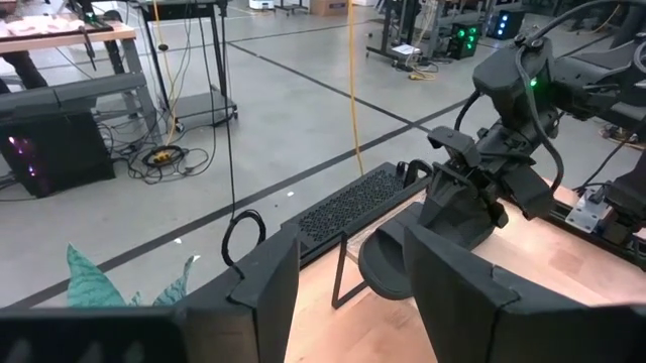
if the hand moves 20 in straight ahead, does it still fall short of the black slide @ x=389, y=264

No

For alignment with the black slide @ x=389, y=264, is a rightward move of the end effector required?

Yes

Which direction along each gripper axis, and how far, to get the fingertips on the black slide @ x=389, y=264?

Right by 2.6 in, then down by 6.7 in, then forward by 9.6 in

